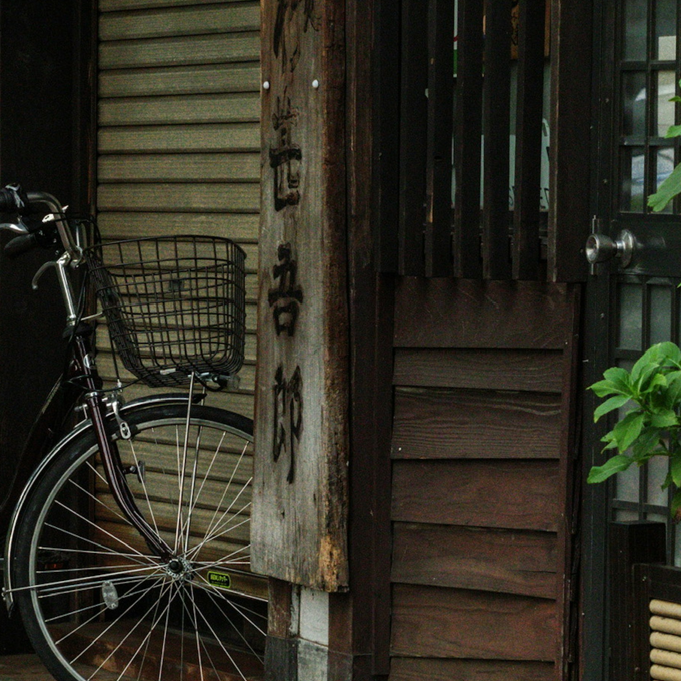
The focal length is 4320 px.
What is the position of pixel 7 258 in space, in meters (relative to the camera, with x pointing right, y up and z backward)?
(-1.19, 0.29, -15.43)

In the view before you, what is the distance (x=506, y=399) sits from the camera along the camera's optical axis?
11942mm

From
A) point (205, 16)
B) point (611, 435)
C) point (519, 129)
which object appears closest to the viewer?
point (611, 435)

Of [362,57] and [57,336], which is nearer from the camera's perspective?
[362,57]

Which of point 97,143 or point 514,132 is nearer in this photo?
point 514,132

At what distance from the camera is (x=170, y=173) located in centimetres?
1513

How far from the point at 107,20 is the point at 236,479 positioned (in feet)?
7.60

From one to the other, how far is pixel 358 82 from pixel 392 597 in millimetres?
1500

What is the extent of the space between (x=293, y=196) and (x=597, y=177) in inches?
53.6

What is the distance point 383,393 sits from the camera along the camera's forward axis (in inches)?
486

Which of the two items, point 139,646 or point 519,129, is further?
point 139,646

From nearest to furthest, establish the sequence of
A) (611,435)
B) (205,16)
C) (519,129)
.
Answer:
(611,435)
(519,129)
(205,16)

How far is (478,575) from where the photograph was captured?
39.7 ft

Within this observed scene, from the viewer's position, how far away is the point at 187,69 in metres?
14.9

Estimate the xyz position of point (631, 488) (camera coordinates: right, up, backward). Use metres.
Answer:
(0.78, -0.39, -11.53)

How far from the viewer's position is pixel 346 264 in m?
12.4

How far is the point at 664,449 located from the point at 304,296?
13.7 feet

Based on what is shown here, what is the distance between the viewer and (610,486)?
455 inches

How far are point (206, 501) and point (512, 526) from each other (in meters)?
2.74

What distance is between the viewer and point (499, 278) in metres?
11.8

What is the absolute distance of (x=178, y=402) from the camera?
1319cm

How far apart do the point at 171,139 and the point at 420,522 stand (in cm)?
316

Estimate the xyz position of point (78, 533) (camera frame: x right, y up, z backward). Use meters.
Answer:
(-0.94, -0.70, -15.57)
